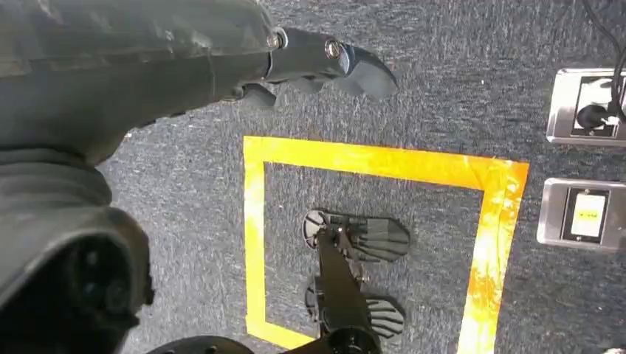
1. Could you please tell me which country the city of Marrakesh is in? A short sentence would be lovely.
Marrakesh is in Morocco.
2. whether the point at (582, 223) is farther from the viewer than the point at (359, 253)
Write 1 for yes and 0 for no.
0
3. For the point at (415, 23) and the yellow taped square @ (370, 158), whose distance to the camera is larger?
The yellow taped square @ (370, 158).
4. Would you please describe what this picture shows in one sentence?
A dark robotic hand and arm are seen from above over a grey carpeted floor, with black robot feet standing inside a yellow-orange tape outline and metal-framed floor boxes off to the right.
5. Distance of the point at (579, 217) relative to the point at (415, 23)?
41.2 cm.
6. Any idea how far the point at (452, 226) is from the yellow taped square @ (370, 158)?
19.7 cm.
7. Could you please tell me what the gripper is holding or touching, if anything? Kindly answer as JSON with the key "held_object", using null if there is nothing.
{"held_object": null}
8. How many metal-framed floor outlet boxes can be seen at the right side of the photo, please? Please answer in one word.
Two
